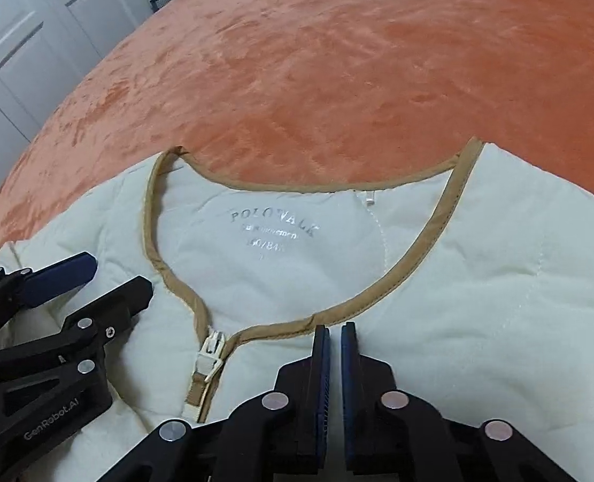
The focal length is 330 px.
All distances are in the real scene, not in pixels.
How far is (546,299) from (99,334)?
0.171 m

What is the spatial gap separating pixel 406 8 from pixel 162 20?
55.5 centimetres

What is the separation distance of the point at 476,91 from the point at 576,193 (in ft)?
0.333

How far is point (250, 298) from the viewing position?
0.436ft

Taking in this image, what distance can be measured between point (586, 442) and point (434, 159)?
0.453ft

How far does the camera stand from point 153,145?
0.243 metres

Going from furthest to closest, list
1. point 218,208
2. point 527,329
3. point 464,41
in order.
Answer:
1. point 464,41
2. point 218,208
3. point 527,329

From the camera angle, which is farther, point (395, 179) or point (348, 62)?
point (348, 62)

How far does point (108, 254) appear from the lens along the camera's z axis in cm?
17.6

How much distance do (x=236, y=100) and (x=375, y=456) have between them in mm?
242

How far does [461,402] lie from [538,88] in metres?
0.192

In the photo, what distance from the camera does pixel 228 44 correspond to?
317 millimetres

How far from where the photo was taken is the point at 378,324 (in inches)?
4.30

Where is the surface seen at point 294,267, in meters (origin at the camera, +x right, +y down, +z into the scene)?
(-0.001, 0.011, 0.134)

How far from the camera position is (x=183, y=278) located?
0.150 meters

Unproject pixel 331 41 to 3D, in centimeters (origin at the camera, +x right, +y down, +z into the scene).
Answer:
(2.4, -17.2, 24.8)

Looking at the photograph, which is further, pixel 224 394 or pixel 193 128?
pixel 193 128

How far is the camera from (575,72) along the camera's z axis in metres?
0.151

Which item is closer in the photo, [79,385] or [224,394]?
[79,385]

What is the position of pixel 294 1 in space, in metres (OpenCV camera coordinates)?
(-0.015, -0.312, 0.351)

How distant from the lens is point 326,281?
12.6 centimetres

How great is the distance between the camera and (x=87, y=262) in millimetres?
171

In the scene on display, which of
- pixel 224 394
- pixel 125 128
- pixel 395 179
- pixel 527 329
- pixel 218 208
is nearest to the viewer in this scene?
pixel 527 329
